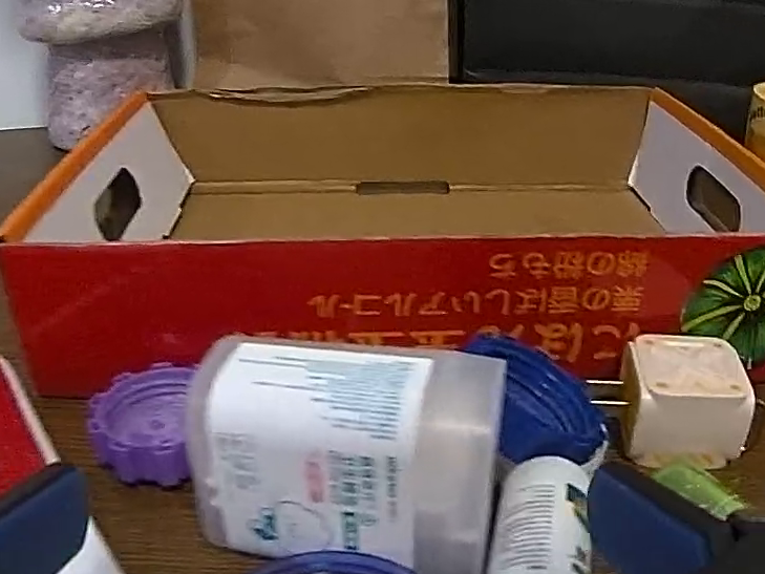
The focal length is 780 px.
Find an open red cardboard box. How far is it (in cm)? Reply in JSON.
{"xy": [410, 301], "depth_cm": 27.8}
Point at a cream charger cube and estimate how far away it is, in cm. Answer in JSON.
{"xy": [688, 406], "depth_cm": 24.5}
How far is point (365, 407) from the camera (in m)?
0.194
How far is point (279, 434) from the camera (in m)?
0.197
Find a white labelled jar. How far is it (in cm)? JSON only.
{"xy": [347, 453], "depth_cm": 19.4}
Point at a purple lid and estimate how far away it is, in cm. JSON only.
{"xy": [143, 427], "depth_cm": 25.4}
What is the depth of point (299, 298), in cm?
27.7
